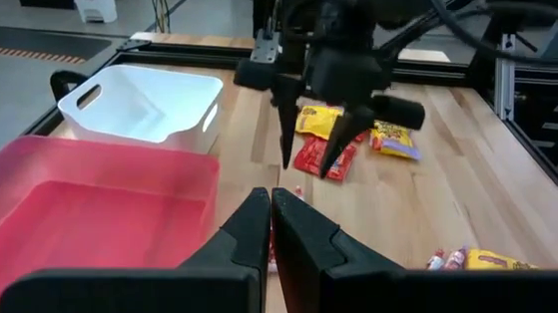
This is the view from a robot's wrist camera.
For a person facing the camera, which one is on their right, the red packet at x=308, y=157 or the yellow packet at x=483, y=260?
the red packet

Suppose the yellow packet at x=483, y=260 got nudged directly away from the red packet at x=308, y=157. Would it move to the right or left in the image?
right

Going by the picture, should the pink basket at x=71, y=202 be shifted right or left to make it more off-centre?
left

Reading the image from its top edge downward, does the red packet at x=308, y=157 come after the yellow packet at x=483, y=260?
no

If the picture were mirrored top-to-bottom, would the red packet at x=308, y=157 then sit nearer the bottom edge than the yellow packet at x=483, y=260?
yes

